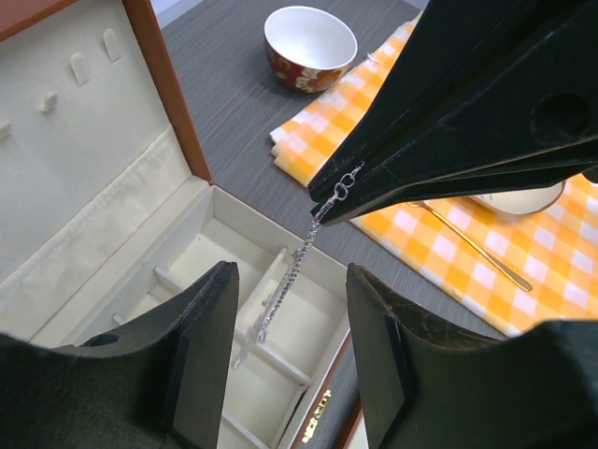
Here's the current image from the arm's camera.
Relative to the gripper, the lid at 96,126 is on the left.
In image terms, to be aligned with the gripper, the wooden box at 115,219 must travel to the right.
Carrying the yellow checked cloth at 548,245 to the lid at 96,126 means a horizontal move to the left in the frame.
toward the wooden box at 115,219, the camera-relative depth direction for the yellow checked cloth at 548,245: closer
